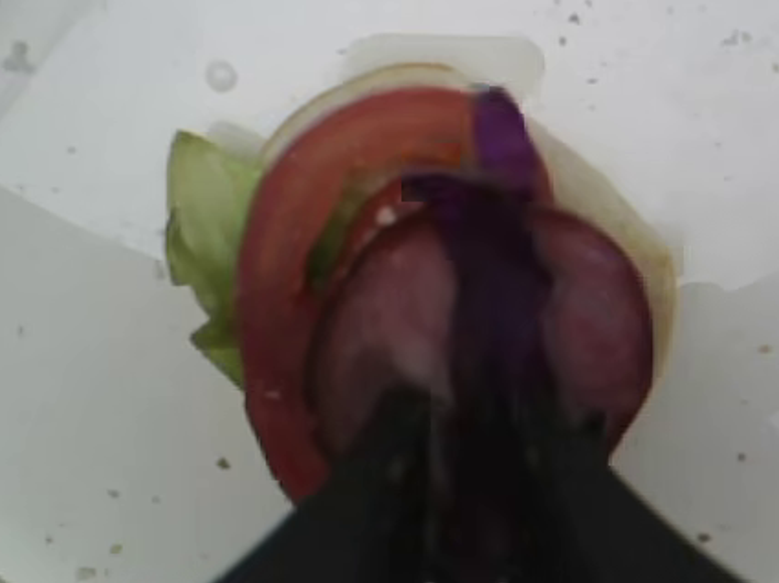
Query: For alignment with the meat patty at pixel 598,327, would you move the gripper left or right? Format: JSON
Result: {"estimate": "right"}
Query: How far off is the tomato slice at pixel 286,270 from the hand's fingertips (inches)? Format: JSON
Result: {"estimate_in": 2.1}
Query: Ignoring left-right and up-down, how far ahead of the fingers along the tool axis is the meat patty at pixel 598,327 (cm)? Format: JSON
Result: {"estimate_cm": 3.3}
